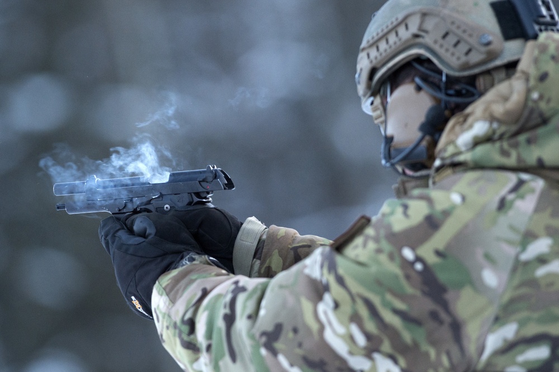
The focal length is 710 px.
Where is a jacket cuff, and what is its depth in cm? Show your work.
Pixel: (246, 245)
Edges: (238, 274), (255, 217)
Apparent size = sqrt((255 - 238)**2 + (274 - 217)**2) = 59 px
True size ~ 7.9 cm
Distance = focal length * true size / apparent size = 710 * 7.9 / 59 = 95.1 cm
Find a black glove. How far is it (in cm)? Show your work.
Pixel: (145, 253)
Edges: (126, 299), (161, 215)
Apparent size = sqrt((161 - 126)**2 + (299 - 215)**2) = 91 px
True size ~ 11.3 cm
Distance = focal length * true size / apparent size = 710 * 11.3 / 91 = 88.2 cm
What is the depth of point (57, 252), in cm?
124.4
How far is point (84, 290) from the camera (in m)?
1.270
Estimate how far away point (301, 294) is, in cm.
66.5
